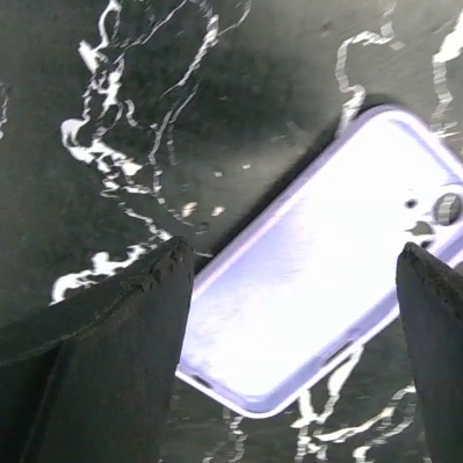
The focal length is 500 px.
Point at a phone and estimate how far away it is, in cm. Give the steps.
Location: (294, 303)
Edges: (202, 391), (449, 151)
Apparent span = √((449 − 202)² + (391 − 151)²) = 344 px
True span ≈ 15.8 cm
Depth = focal length × true span ÷ apparent span = 500 × 15.8 ÷ 344 = 23.0 cm
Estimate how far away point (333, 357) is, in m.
0.246
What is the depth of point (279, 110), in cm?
18.9
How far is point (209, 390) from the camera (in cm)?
23.7
